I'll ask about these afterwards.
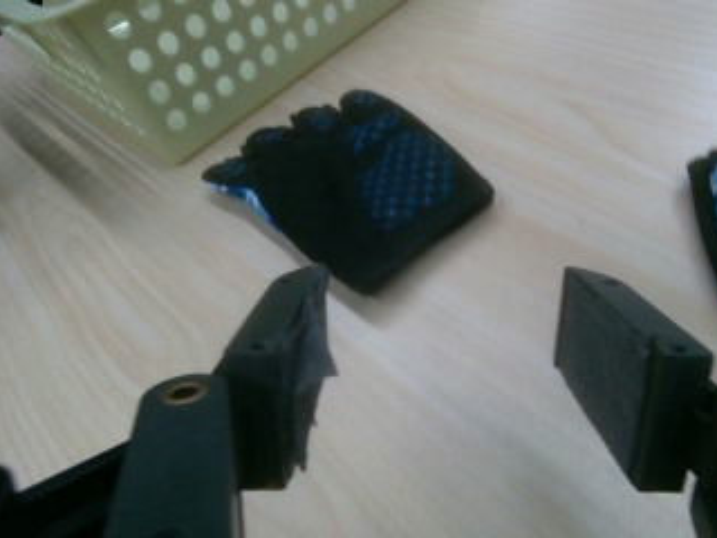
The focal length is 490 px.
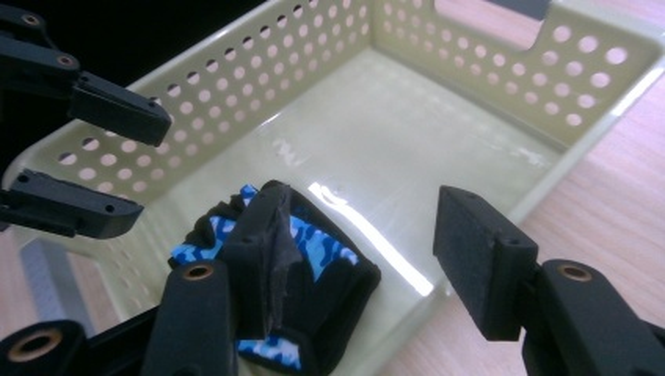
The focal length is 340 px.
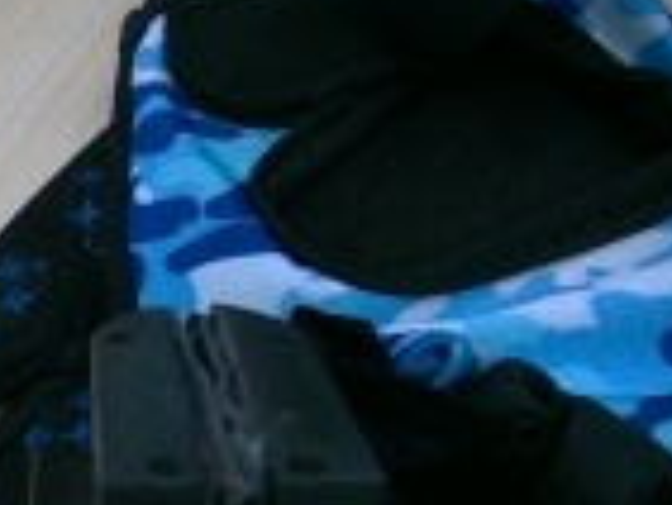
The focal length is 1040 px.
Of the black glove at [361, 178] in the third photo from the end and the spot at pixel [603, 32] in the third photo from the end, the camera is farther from the spot at pixel [603, 32] in the third photo from the end.
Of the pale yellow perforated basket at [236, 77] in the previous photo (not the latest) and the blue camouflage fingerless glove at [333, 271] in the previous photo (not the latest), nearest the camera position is the blue camouflage fingerless glove.
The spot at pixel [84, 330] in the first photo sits twenty centimetres from the camera.
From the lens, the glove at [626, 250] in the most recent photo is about fourteen centimetres away.
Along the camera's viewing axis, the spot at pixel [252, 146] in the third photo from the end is twenty-four centimetres out.
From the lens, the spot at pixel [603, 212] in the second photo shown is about twenty centimetres away.
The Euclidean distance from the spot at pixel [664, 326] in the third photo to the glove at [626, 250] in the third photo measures one centimetre.
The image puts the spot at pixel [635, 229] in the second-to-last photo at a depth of twenty centimetres.
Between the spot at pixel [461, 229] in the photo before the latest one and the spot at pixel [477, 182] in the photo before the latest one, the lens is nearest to the spot at pixel [461, 229] in the photo before the latest one.
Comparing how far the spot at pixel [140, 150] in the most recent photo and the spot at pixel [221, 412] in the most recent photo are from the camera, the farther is the spot at pixel [140, 150] in the most recent photo.
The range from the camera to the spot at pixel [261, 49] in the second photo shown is twenty-four centimetres.
